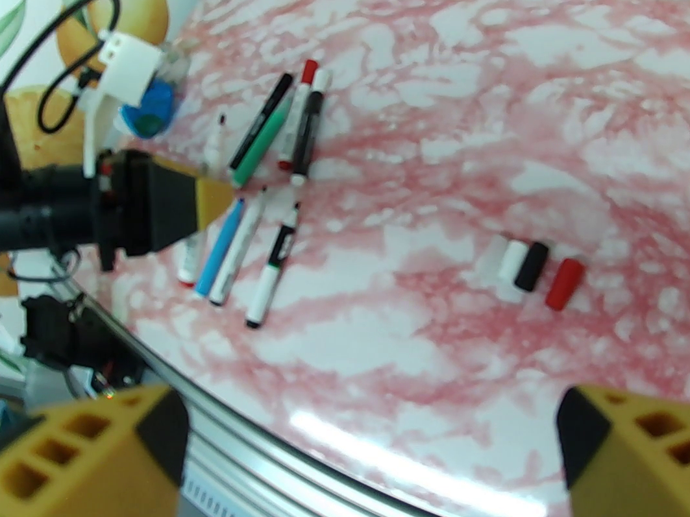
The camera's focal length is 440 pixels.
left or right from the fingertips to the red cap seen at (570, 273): right
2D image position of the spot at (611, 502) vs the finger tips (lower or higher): lower
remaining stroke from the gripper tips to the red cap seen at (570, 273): 17.9cm
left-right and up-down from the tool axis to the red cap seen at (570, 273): 14.1cm right, then 9.0cm down
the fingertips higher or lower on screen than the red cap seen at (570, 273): lower
